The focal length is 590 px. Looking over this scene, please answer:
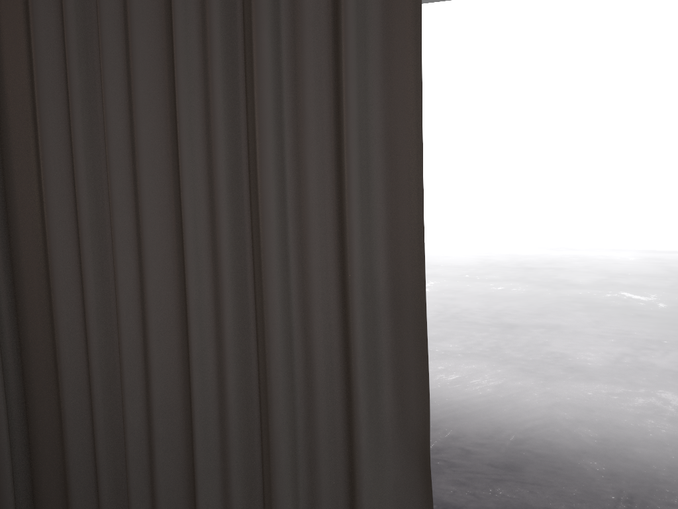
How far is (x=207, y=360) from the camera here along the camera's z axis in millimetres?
756

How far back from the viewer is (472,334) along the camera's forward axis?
3.52 metres

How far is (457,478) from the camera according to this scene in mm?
1917

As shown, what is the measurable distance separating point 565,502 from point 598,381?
3.62 ft

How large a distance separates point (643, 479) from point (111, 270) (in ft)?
6.05

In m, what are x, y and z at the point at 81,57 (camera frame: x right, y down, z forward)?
(-0.35, -0.23, 0.79)

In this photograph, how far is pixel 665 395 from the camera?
2563mm

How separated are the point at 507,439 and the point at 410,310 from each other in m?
1.78

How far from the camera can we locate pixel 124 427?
794mm

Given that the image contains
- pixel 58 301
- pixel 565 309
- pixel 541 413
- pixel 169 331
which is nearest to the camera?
pixel 169 331

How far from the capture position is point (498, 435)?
222 cm

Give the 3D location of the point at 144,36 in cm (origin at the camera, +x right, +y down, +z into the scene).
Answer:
(-24, -24, 74)

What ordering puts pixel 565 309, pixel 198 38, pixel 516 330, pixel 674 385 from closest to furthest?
pixel 198 38 → pixel 674 385 → pixel 516 330 → pixel 565 309

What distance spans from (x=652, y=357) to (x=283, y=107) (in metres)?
3.03

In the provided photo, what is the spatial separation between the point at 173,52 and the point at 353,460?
536mm

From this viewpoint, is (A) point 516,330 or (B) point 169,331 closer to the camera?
(B) point 169,331

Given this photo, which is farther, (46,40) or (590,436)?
(590,436)

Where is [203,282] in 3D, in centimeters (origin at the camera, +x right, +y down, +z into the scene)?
(-17, 7, 75)

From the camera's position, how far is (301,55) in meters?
0.66

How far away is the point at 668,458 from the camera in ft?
6.64

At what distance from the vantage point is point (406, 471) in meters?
0.68

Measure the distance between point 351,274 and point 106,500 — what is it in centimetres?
53

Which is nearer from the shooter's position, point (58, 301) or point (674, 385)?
point (58, 301)
